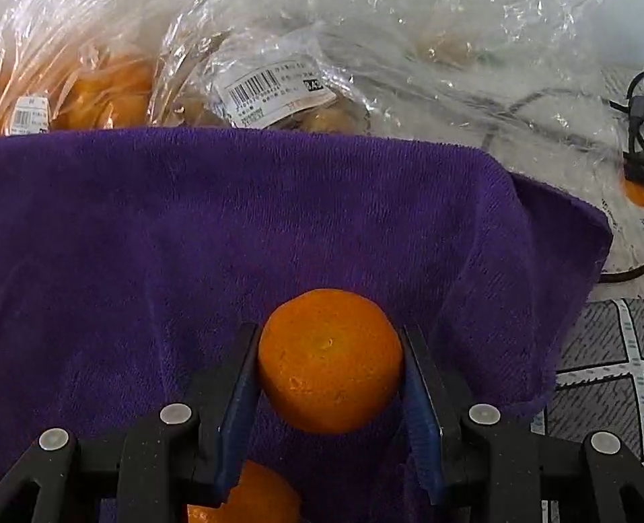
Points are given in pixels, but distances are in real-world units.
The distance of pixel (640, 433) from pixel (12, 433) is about 24 cm.
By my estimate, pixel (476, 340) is 11 cm from the camera.
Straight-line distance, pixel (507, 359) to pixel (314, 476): 7 cm.
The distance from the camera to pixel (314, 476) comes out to 12 cm.
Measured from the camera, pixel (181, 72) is 19 cm away.
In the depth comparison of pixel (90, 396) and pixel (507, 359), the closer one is pixel (507, 359).
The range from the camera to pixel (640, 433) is 11 cm.
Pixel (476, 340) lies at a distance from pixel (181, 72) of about 19 cm.
